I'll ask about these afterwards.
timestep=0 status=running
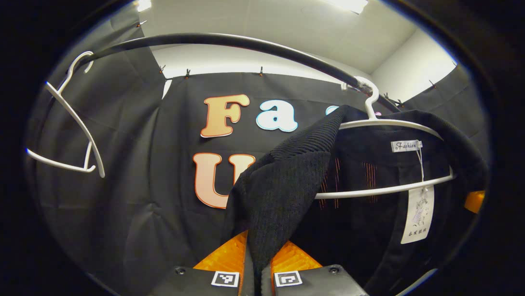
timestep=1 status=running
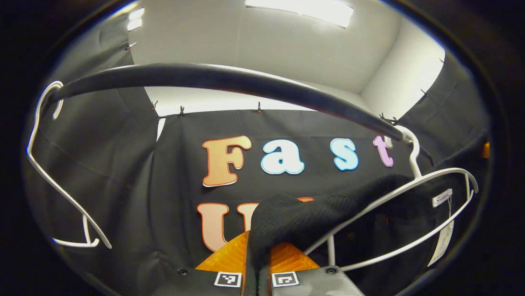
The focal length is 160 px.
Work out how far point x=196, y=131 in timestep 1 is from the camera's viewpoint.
949 mm

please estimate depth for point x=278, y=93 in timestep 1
79 mm

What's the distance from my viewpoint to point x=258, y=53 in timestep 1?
1635 mm

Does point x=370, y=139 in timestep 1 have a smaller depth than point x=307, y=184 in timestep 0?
no

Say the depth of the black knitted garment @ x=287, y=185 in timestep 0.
110 mm

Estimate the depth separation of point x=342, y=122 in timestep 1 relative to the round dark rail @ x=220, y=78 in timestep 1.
970 mm

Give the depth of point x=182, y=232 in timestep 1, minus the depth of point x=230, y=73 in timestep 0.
-415 mm

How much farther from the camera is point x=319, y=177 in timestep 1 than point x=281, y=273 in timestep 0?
716 mm

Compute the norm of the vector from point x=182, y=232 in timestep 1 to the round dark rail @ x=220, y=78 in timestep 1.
865 mm

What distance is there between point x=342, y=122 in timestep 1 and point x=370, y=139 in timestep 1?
260 mm

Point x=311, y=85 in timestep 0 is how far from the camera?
1008 mm

